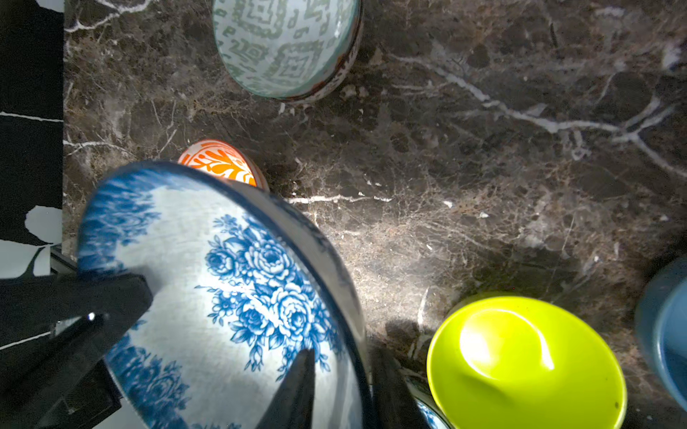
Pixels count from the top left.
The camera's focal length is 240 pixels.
Input: Which sits closer to the camera, the spot at pixel <78, 148> or the spot at pixel <507, 127>, in this frame?
Output: spot at pixel <507, 127>
Input: What is the true 3D distance from the spot at pixel <78, 148> to the spot at pixel <198, 136>, in meters?
Output: 0.266
Input: Depth of the spot at pixel <375, 299> from the viewer, in meters?
Output: 0.246
Input: how far away is the spot at pixel <403, 87> from the camera in this shot
Measure in meters.
Output: 0.217
Input: From this vantage point, how far off is the spot at pixel <549, 261>, in meters?
Output: 0.193
